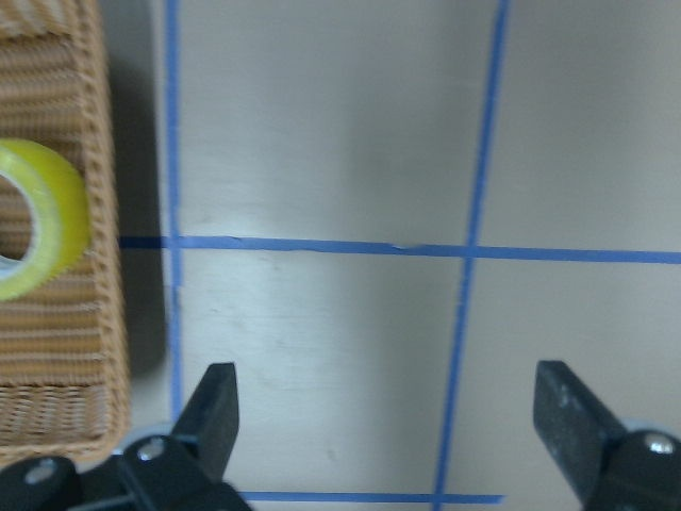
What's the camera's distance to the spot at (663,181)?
40.0 cm

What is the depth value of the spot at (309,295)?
41.2 cm

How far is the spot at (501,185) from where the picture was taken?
39.6 cm

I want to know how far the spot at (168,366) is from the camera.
42.3 cm

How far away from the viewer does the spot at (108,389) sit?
36.2 cm

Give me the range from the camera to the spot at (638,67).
37.8 cm

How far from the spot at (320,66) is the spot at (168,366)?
27.5 cm

